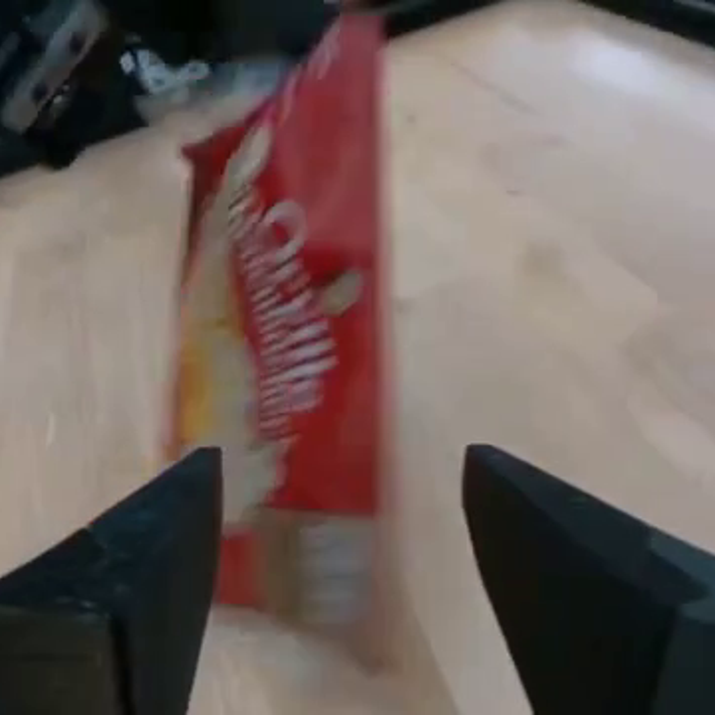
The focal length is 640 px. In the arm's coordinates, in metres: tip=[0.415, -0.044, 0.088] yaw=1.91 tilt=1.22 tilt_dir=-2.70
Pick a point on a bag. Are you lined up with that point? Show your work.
Bag: at (286, 358)
Spot straight below the gripper: (415, 690)
Error right in the picture ~ -0.015 m
Error up in the picture ~ 0.057 m
Picture right, in the arm's axes = (cos(yaw), sin(yaw)) = (cos(1.91), sin(1.91)) = (-0.333, 0.943)
Picture up, in the arm's axes = (-sin(yaw), cos(yaw)) = (-0.943, -0.333)
Move = error right * picture right + error up * picture up = -0.015 * (-0.333, 0.943) + 0.057 * (-0.943, -0.333) = (-0.049, -0.033) m
Goal = tip + move = (0.415, -0.044) + (-0.049, -0.033) = (0.366, -0.077) m
Distance to move = sqrt((-0.049)**2 + (-0.033)**2) = 0.059 m
Lined up (within 0.02 m)? 0.059 >= 0.02, so no
